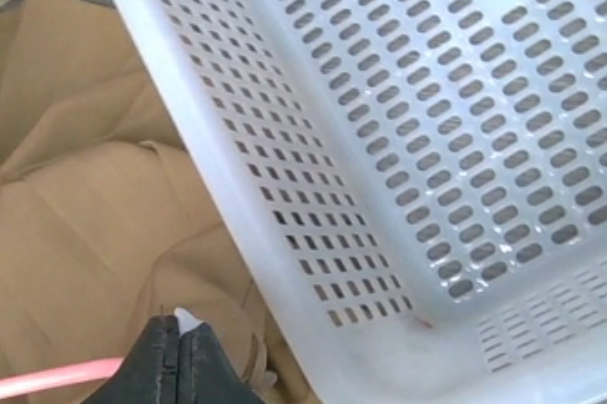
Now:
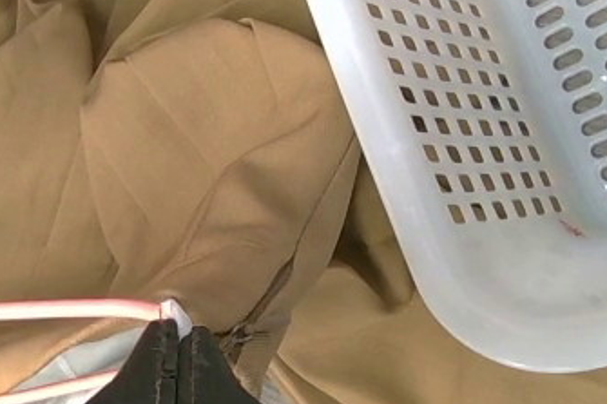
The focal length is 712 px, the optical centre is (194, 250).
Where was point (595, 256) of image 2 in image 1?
[447, 344]
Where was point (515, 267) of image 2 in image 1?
[388, 360]
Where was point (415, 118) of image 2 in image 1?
[289, 237]
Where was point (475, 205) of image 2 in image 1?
[348, 309]
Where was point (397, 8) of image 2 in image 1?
[259, 143]
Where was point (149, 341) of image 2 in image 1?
on the gripper
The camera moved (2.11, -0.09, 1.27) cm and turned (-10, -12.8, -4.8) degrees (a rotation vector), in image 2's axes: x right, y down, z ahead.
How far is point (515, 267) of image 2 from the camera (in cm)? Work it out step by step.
Match in image 1: (388, 360)
Lens distortion: small
Corrected for the turn = (388, 360) rotated by (10, 12.8, 4.8) degrees = (563, 263)
Disparity in x = 563 - 515 = 48 px
Pixels from centre = 563 - 194 = 369 px
Depth = (focal length * move right - pixels from centre * move ahead) / disparity = (712 * 2.11 - 369 * 1.27) / 48 = (1502.32 - 468.63) / 48 = 1033.69 / 48 = 21.5 cm
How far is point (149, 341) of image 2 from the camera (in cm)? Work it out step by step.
Match in image 1: it moves with the camera, so can't triangulate
Estimated depth ≈ 12.5 cm
